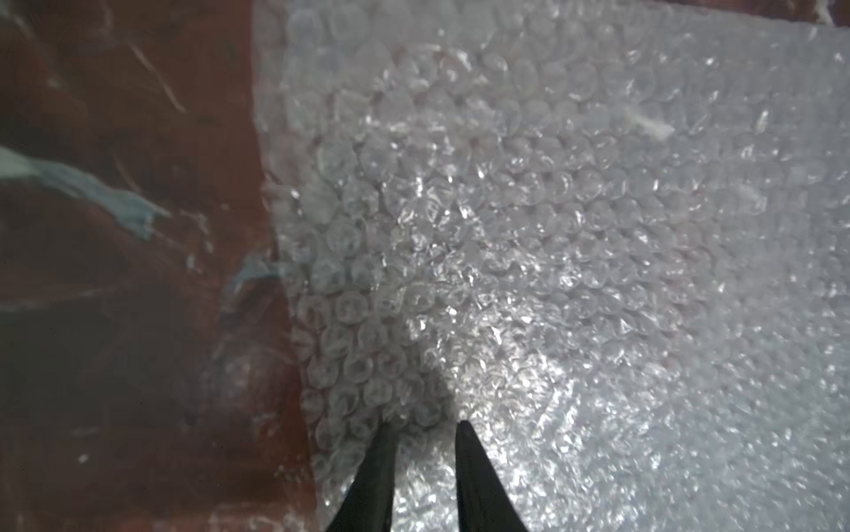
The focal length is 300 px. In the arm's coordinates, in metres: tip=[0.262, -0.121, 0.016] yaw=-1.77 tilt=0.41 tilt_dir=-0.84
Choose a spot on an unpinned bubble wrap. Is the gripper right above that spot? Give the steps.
Unpinned bubble wrap: pixel (559, 183)
Spot straight below the gripper: (420, 424)
Gap right in the picture ≈ 0.044 m
Gap up in the picture ≈ 0.074 m
Picture right, in the arm's axes = (cos(yaw), sin(yaw)) = (cos(-1.77), sin(-1.77)) = (-0.198, -0.980)
Picture up, in the arm's axes = (-sin(yaw), cos(yaw)) = (0.980, -0.198)
Move = gap right × picture right + gap up × picture up = 0.044 × (-0.198, -0.980) + 0.074 × (0.980, -0.198) = (0.064, -0.058) m
Goal = tip + move = (0.262, -0.121) + (0.064, -0.058) = (0.326, -0.179) m
Length of the move = √(0.064² + (-0.058)²) = 0.086 m
Lined up (within 0.02 m)? 0.086 ≥ 0.02, so no
